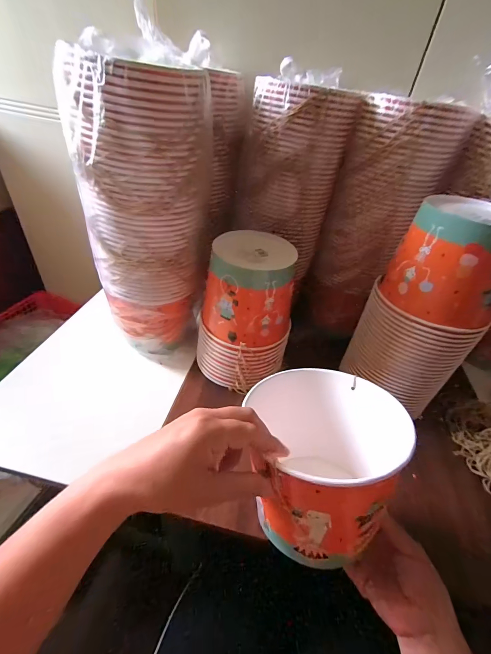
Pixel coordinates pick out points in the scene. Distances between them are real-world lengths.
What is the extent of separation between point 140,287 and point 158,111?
23.9 centimetres

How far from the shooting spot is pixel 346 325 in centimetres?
62.2

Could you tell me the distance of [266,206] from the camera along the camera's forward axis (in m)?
0.538

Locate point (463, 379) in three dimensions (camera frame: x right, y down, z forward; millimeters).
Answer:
(461, 111, 650)

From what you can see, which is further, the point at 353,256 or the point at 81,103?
the point at 353,256

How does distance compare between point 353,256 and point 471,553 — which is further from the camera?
point 353,256

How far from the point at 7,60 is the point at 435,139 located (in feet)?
3.261

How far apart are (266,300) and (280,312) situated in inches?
1.52

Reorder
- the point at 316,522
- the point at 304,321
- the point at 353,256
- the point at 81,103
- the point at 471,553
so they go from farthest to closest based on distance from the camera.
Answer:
the point at 304,321
the point at 353,256
the point at 471,553
the point at 81,103
the point at 316,522

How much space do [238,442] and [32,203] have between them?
1055 millimetres

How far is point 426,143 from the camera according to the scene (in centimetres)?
44.5

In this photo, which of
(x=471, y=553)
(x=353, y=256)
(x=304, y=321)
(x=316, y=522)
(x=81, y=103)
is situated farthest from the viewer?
(x=304, y=321)

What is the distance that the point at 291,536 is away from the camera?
0.292 m

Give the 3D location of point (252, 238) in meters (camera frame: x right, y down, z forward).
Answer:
(0.012, -0.147, 0.507)

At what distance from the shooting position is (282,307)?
18.64 inches

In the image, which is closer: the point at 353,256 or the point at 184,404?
the point at 184,404

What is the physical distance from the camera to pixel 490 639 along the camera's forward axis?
14.40 inches

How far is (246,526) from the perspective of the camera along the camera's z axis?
38.8cm

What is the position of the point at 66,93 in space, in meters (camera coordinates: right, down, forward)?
(-0.199, -0.259, 0.341)

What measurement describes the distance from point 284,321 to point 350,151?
295 mm

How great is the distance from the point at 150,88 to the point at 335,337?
0.503 meters

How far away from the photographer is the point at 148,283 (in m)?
0.483

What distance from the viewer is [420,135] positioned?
439 millimetres
